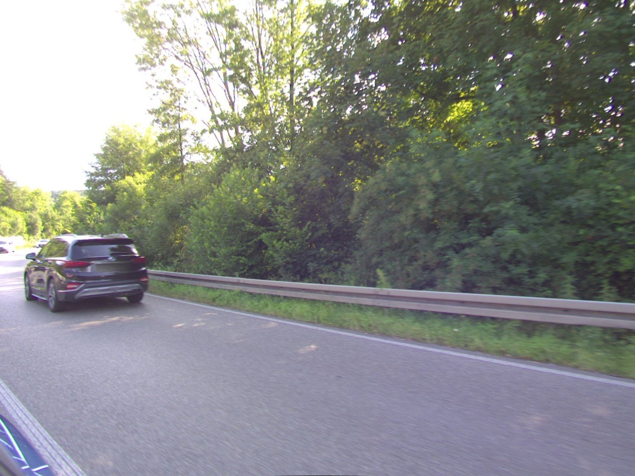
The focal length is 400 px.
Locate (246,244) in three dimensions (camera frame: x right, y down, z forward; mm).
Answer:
(-2135, 187, 11954)

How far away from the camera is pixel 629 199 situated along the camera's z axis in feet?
18.6

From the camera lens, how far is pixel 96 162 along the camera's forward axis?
39196 millimetres

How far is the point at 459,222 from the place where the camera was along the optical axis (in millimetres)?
7536

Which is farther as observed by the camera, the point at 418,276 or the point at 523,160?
the point at 418,276

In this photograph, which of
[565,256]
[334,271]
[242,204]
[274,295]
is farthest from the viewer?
[242,204]

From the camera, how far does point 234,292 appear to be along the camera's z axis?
31.4ft

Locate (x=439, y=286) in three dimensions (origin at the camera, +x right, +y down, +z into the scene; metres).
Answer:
(2.43, 0.94, 7.84)

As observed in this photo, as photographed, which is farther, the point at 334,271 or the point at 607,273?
the point at 334,271

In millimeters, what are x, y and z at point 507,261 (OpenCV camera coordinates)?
(3337, 408, 6919)

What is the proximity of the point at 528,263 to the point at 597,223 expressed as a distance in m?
1.27

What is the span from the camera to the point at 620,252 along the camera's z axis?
680 centimetres

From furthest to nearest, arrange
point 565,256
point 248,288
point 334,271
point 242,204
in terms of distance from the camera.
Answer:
1. point 242,204
2. point 334,271
3. point 248,288
4. point 565,256

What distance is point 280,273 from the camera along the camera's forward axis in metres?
11.3

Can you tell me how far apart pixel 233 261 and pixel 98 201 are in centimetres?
3084

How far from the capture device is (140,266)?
25.5 ft

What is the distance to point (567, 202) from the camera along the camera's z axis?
6783mm

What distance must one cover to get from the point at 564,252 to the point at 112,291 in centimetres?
799

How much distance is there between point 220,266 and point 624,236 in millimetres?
9913

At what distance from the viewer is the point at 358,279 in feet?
30.9

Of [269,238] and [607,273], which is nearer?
[607,273]

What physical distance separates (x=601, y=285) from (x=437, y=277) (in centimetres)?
261

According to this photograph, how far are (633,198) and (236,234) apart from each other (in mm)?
9596
